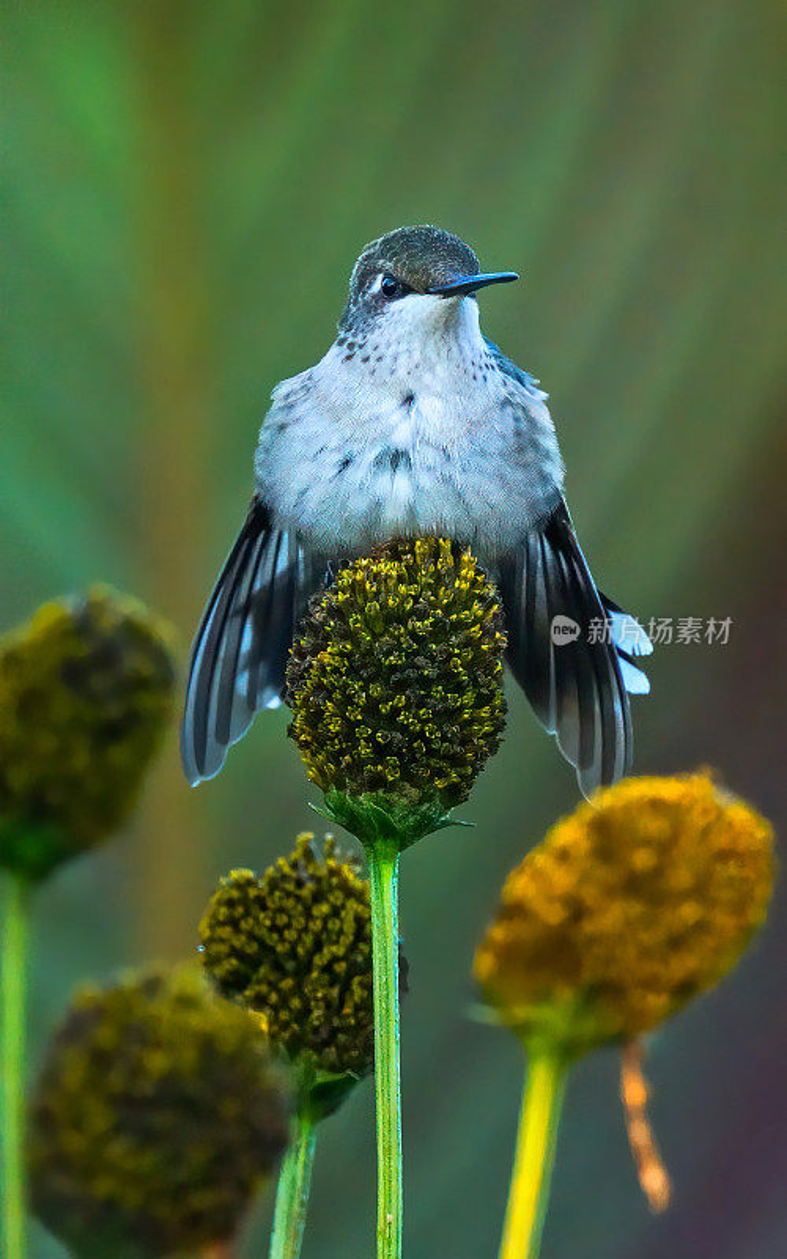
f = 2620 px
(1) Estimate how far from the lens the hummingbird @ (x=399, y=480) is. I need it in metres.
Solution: 0.315 metres or so.
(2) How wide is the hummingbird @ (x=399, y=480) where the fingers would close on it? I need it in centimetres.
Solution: That'd be about 4.2 centimetres.
